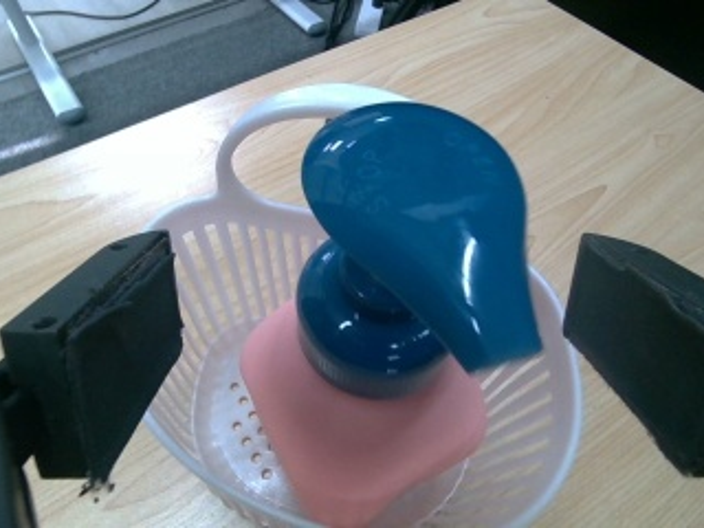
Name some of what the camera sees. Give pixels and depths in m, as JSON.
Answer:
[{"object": "white strainer basket", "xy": [240, 254], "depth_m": 0.187}, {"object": "pink soap bottle", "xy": [361, 438], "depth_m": 0.116}]

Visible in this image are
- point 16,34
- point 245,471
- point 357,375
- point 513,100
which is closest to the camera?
point 357,375

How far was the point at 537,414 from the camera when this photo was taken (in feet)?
0.483

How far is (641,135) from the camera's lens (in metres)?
0.338

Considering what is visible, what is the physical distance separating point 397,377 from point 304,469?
1.75 inches

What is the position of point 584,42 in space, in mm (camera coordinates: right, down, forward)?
(194, -185, 400)

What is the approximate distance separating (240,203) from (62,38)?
1655 millimetres

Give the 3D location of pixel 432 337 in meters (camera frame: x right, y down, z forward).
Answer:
(0.016, 0.015, 0.099)

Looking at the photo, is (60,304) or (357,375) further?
(357,375)

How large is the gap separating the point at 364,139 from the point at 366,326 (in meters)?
0.041

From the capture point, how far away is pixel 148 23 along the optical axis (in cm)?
149.4

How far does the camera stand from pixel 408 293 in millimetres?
62

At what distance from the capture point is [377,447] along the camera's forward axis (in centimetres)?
11.8

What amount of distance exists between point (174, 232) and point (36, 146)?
128.1 cm

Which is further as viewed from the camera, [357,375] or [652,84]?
[652,84]

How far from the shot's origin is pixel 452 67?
0.372 metres

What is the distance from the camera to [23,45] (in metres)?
1.334

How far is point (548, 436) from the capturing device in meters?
0.137
